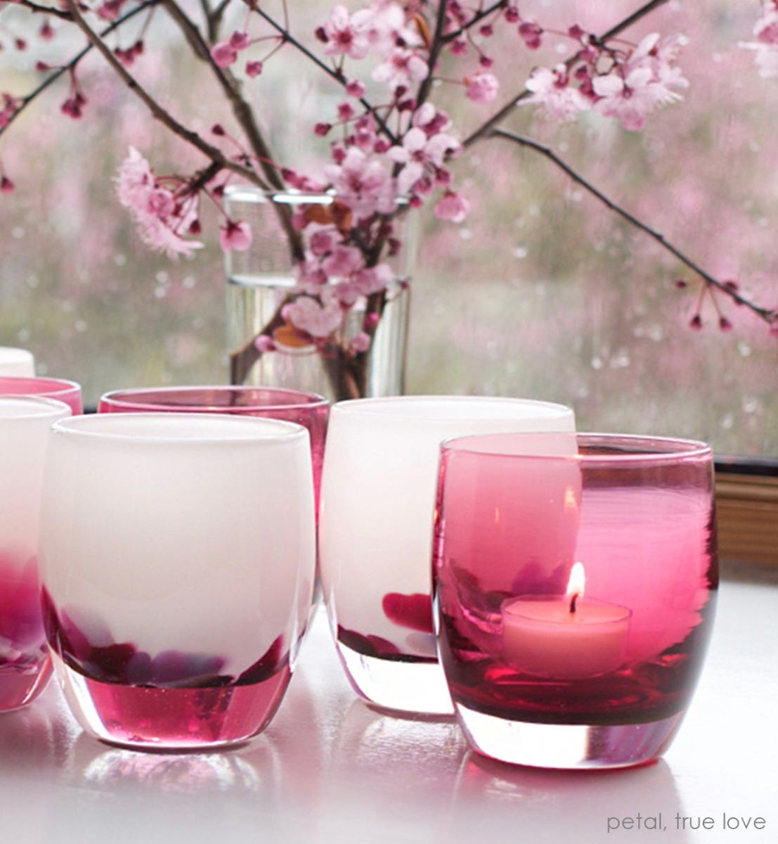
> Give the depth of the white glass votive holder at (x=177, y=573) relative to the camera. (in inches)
23.2 inches
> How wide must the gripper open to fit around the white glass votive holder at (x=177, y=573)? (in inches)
3.1 inches
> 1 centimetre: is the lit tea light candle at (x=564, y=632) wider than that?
yes
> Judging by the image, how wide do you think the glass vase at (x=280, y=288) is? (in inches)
4.1 inches
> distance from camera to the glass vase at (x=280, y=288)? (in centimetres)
95.0 centimetres
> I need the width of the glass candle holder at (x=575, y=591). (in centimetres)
8.0 centimetres
